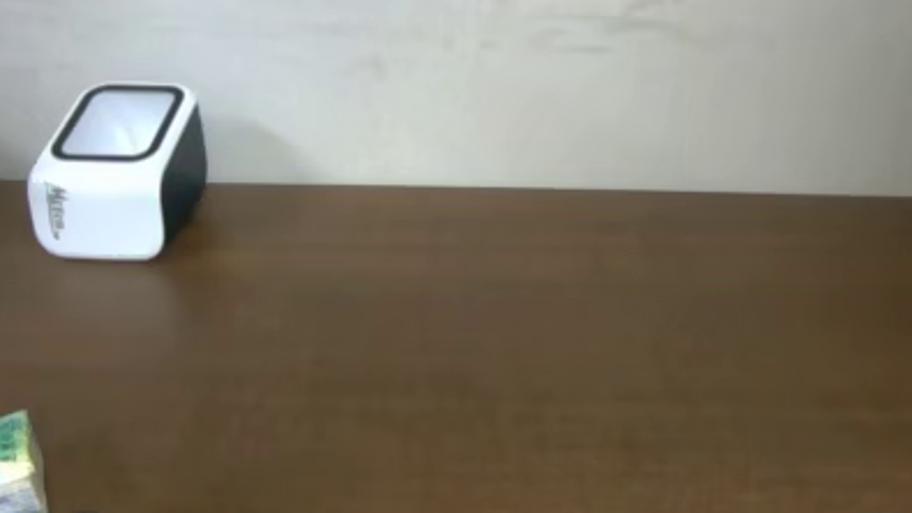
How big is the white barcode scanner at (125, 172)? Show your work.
Actual size ≈ 11.5 cm
Endpoints: (33, 172), (204, 172)
Size in the image = 204 - 33 = 171 px
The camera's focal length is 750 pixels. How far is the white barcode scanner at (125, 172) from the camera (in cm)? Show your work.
Distance = focal length * actual size / size in the image = 750 * 11.5 / 171 = 50.4 cm
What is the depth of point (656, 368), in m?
0.41
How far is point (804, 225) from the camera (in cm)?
57.9
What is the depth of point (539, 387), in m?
0.40
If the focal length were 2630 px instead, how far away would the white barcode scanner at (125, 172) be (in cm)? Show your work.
Distance = focal length * actual size / size in the image = 2630 * 11.5 / 171 = 176.9 cm
